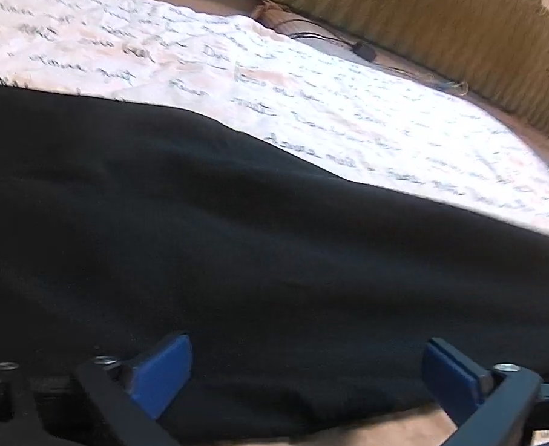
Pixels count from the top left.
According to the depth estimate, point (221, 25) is 62.6 cm from the camera.
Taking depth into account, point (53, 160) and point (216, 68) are 28.6 cm apart.
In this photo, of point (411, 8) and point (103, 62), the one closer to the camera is point (103, 62).
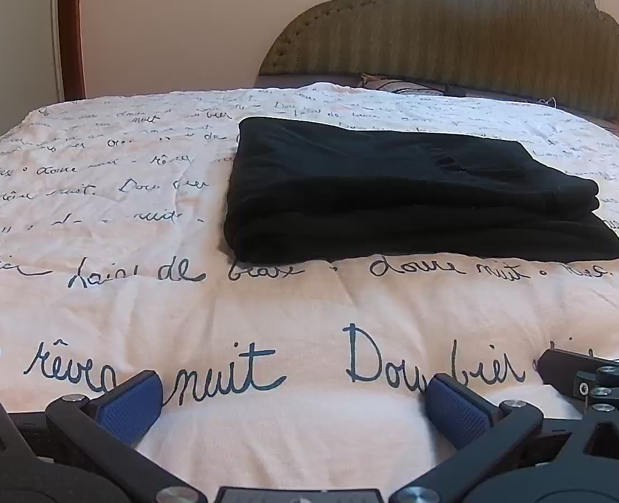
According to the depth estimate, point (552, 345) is 16.6 cm from the camera.
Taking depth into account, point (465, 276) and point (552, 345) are 5.9 cm apart.
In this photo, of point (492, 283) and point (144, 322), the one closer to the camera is point (144, 322).
